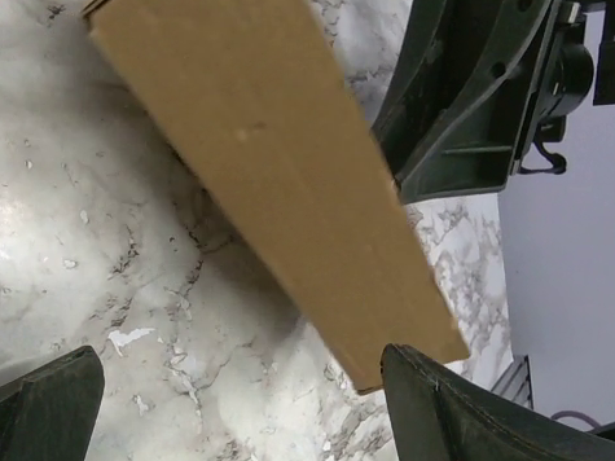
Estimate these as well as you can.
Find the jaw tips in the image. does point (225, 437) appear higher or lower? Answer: lower
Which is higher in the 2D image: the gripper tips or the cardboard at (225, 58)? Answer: the cardboard at (225, 58)
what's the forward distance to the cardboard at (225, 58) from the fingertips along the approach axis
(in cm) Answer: 4.6
